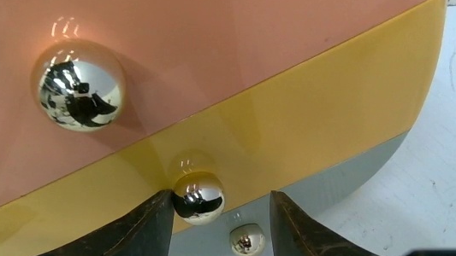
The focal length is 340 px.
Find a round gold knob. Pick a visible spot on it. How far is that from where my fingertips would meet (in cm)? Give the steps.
Where the fingertips would meet: at (220, 198), depth ≈ 14.9 cm
Round gold knob: at (78, 78), depth ≈ 10.3 cm
Ahead = object depth - fingertip depth = 10.3 - 14.9 = -4.6 cm
Right of the fingertips ≈ -4.2 cm
Down from the fingertips ≈ -4.2 cm
Distance = √(ahead² + right² + down²) = √((-4.6)² + (-4.2)² + (-4.2)²) = 7.5 cm
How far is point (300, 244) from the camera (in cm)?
8.6
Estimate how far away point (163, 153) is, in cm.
14.3
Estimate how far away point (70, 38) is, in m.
0.107
